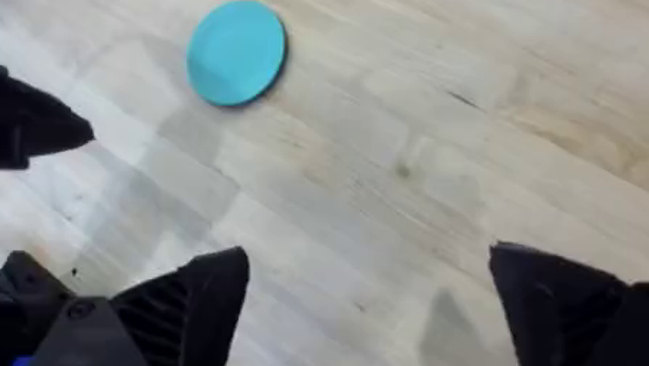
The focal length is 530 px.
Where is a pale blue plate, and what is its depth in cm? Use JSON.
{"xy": [236, 54], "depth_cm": 55.4}
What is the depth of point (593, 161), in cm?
44.3
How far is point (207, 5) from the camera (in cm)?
58.1
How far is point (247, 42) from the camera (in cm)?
55.2
